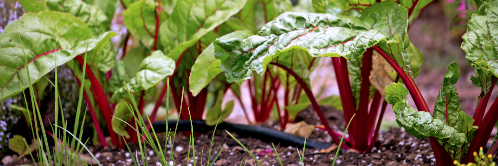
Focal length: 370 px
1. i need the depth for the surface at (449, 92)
49.1cm
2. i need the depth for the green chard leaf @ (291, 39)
45.3cm
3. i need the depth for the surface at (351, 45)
43.7cm
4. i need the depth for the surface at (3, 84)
52.1cm
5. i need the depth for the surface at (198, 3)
64.8cm
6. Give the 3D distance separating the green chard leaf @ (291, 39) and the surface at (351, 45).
7.1cm
